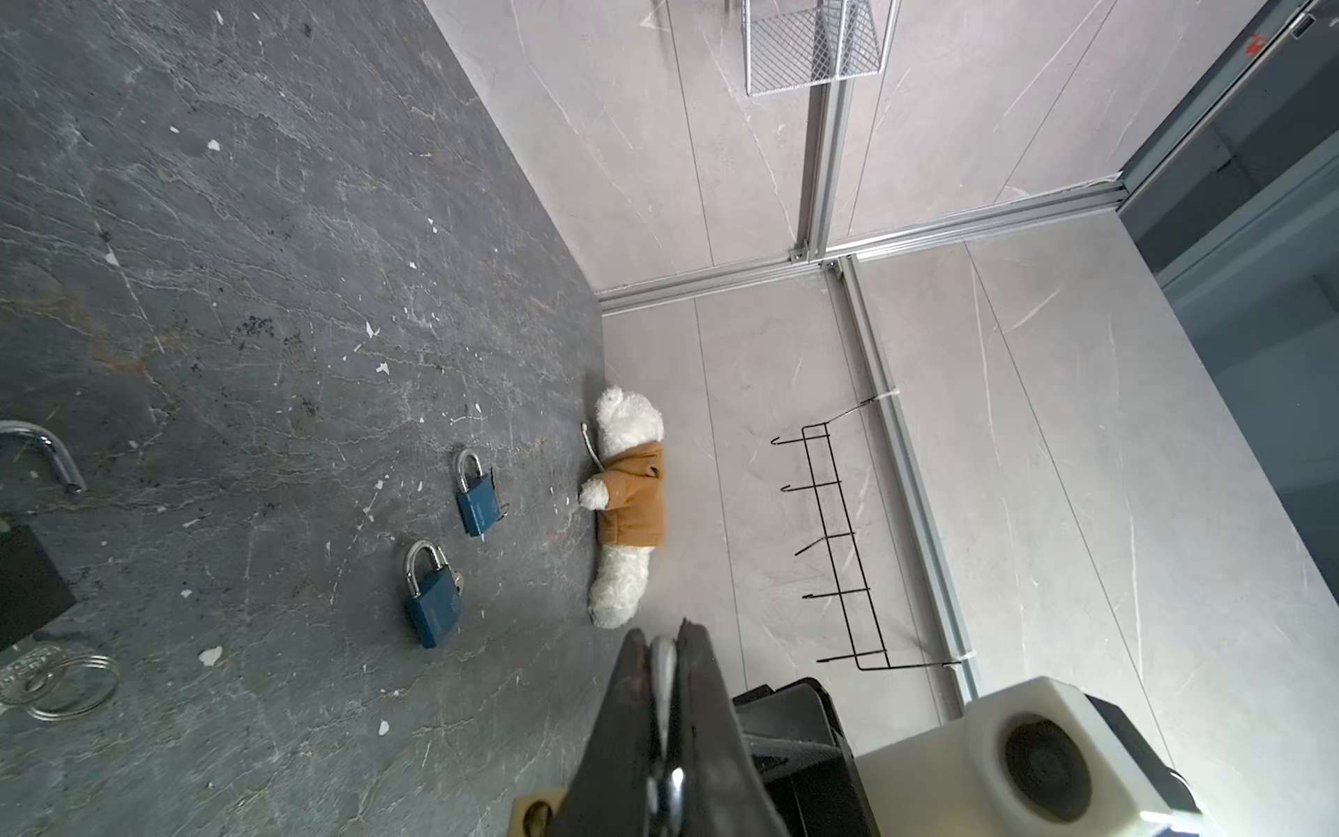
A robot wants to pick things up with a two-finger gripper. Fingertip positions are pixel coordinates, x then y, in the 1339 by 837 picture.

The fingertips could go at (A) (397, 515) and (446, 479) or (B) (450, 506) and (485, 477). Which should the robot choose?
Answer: B

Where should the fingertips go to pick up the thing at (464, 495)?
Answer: [[456, 536], [481, 467]]

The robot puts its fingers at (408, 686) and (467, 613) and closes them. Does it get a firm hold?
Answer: No

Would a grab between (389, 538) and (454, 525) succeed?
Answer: No

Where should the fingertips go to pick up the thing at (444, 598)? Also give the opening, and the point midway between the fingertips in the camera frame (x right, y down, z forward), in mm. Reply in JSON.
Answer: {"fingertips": [[390, 638], [453, 556]], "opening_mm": 73, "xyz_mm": [-164, 123, 314]}

